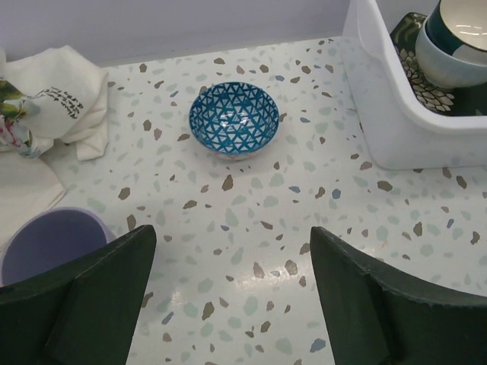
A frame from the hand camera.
If the purple cup is the target, which direction of camera turn would correct the aim, right or left?
left
Is nudging the purple cup to the left in the camera frame the way to close the gap between it and the gripper?
no
